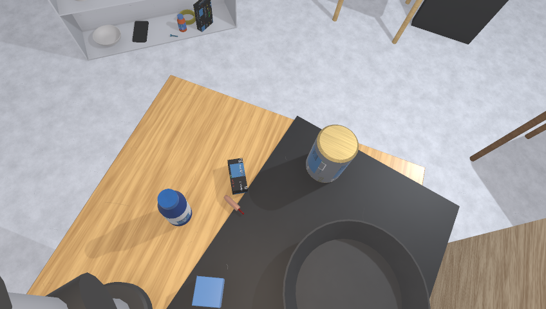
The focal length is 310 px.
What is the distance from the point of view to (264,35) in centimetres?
176.3

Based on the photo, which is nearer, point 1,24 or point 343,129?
point 343,129

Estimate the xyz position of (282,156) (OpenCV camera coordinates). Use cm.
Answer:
(2.0, 0.3, 63.1)

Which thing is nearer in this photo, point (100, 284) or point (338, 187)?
point (100, 284)

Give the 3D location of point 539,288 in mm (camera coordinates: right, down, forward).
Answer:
(547, 275, 632)

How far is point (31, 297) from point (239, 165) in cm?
36.5

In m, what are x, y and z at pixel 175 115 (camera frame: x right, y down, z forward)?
(-0.206, -0.082, 0.650)

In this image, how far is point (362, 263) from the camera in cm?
55.3

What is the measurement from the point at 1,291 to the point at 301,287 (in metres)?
0.415

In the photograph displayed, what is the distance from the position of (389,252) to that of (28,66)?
183.6 centimetres

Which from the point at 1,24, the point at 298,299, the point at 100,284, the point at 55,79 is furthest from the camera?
the point at 1,24

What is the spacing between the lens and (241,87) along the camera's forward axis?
62.98 inches

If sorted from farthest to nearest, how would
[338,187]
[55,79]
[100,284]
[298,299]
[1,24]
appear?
[1,24] → [55,79] → [338,187] → [298,299] → [100,284]

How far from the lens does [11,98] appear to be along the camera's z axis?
4.765ft

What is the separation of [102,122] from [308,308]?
1330 mm

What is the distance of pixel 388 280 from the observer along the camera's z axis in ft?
1.789

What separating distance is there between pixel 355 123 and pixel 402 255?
3.635 ft

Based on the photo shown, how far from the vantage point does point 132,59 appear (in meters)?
1.610

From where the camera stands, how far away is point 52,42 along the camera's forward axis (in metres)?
1.607

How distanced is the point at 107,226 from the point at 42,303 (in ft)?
0.940

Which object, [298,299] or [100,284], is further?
[298,299]

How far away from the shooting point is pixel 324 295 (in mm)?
525

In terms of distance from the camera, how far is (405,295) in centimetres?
53.0
